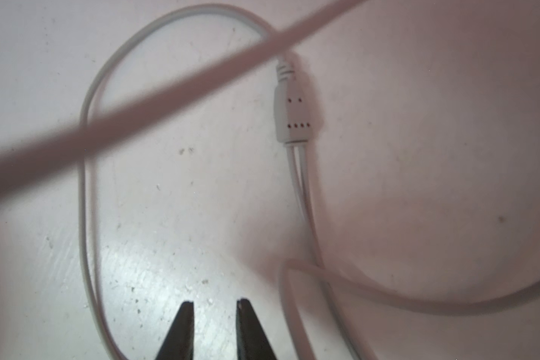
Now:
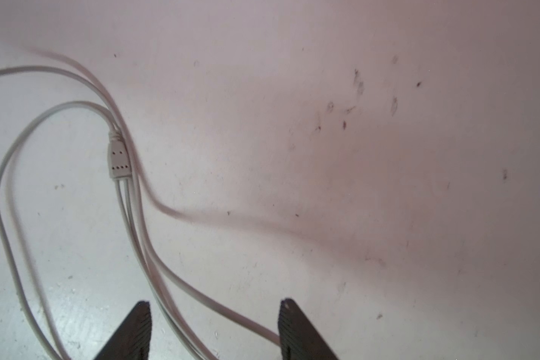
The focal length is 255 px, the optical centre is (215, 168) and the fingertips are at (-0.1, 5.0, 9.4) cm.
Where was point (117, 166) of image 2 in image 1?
[296, 124]
